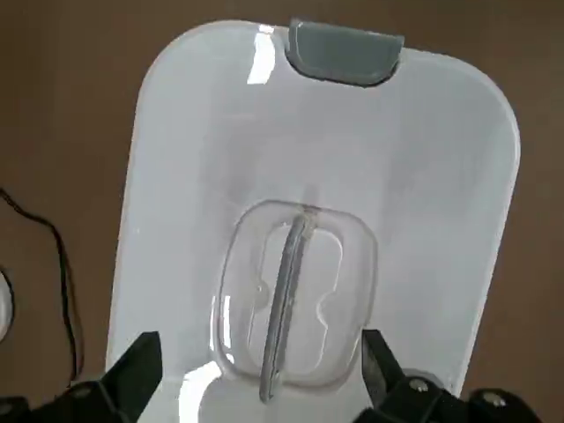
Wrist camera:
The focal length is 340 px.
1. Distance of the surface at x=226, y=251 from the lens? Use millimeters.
218 millimeters
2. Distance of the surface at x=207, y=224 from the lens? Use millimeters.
216 millimeters
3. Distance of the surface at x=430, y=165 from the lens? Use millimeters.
204 millimeters
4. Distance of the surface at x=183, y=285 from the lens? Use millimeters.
221 millimeters
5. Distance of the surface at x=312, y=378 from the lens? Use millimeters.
226 millimeters
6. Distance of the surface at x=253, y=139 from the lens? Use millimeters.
207 millimeters
